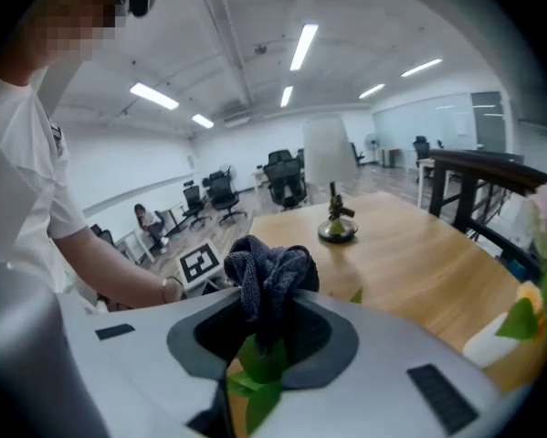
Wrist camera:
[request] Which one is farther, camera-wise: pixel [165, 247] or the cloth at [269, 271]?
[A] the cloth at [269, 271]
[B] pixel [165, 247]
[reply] B
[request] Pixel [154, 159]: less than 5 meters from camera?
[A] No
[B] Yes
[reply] B
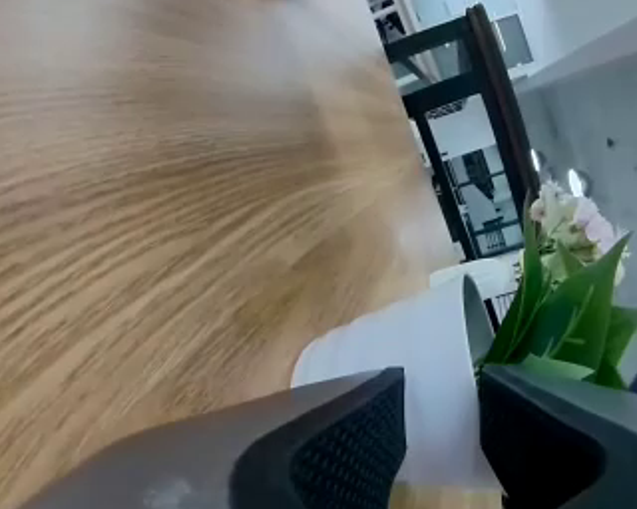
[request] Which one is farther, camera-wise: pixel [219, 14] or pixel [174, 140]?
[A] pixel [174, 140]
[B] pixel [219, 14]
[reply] B
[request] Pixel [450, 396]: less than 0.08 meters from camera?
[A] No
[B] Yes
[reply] A
